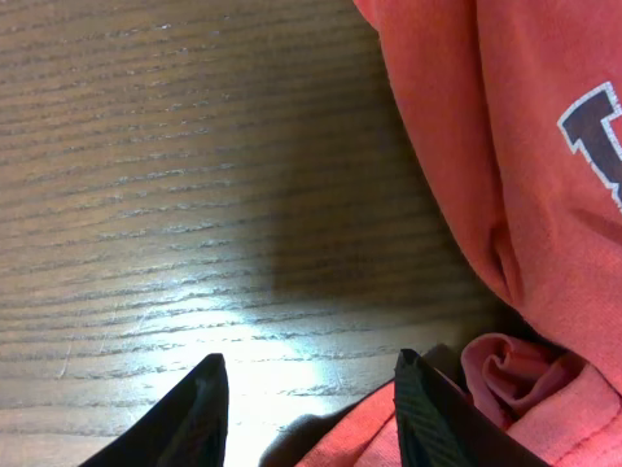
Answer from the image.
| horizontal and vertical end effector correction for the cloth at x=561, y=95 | 6.3 cm to the right, then 5.9 cm up. |
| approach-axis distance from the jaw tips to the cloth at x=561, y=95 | 3.8 cm. |
